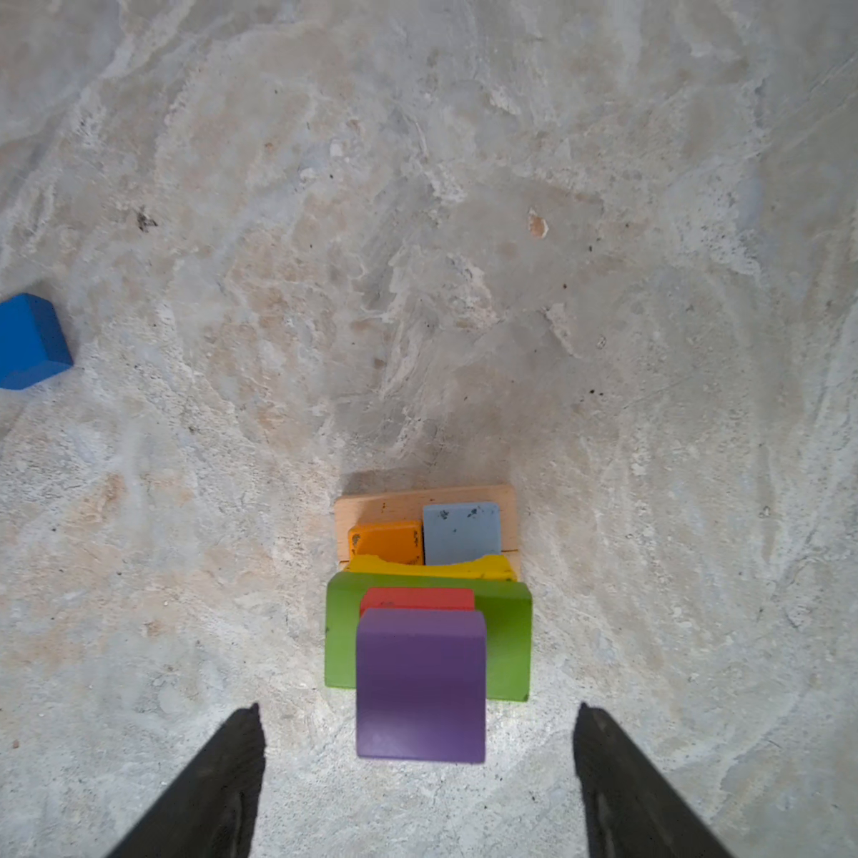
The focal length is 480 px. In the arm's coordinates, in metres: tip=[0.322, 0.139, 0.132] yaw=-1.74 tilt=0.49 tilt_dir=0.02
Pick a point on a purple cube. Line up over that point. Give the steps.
Purple cube: pixel (421, 684)
Where the gripper would land: (421, 687)
Offset right in the image ≈ 0.001 m
Offset up in the image ≈ 0.001 m
Image right, in the arm's axes = (cos(yaw), sin(yaw)) = (cos(-1.74), sin(-1.74)) = (-0.168, -0.986)
Image up, in the arm's axes = (-sin(yaw), cos(yaw)) = (0.986, -0.168)
Move = offset right · image right + offset up · image up = 0.001 · (-0.168, -0.986) + 0.001 · (0.986, -0.168) = (0.001, -0.001) m
New position = tip + move = (0.322, 0.139) + (0.001, -0.001) = (0.323, 0.138) m
Distance to move = √(0.001² + (-0.001)²) = 0.001 m
Lined up before the move (within 0.02 m)? 0.001 < 0.02, so yes
